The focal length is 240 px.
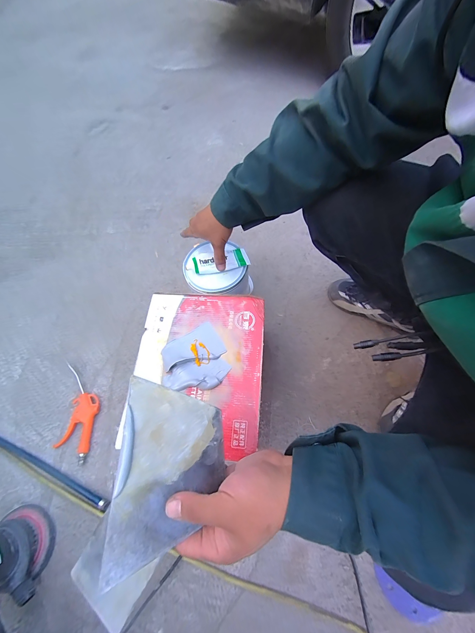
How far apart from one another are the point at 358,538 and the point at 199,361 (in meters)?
0.340

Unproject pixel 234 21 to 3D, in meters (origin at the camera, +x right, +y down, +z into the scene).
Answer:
(-0.018, -1.711, 1.532)

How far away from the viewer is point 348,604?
0.431m

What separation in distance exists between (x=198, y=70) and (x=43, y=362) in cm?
160.4

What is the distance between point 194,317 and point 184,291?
0.279 meters

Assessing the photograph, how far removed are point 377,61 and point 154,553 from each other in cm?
52.3

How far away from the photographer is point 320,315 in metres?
0.700

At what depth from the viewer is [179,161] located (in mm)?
1059

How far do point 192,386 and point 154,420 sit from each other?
190 millimetres

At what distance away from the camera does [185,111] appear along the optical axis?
1.179m

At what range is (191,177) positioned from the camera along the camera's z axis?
1002 mm

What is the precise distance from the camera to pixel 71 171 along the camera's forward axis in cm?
104.3

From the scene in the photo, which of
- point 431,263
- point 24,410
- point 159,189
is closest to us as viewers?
point 431,263

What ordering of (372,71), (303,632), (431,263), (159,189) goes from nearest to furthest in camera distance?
(431,263), (372,71), (303,632), (159,189)

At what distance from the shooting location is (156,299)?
1.771 feet

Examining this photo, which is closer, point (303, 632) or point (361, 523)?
point (361, 523)

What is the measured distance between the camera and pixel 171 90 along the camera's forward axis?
1285mm

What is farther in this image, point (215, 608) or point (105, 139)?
point (105, 139)

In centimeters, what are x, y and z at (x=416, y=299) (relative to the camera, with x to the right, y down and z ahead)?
(18.6, -1.6, 25.7)

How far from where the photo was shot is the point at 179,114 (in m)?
1.178

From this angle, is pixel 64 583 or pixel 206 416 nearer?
pixel 206 416

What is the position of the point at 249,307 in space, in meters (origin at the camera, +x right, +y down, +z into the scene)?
(0.026, -0.015, 0.515)

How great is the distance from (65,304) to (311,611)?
0.951 m
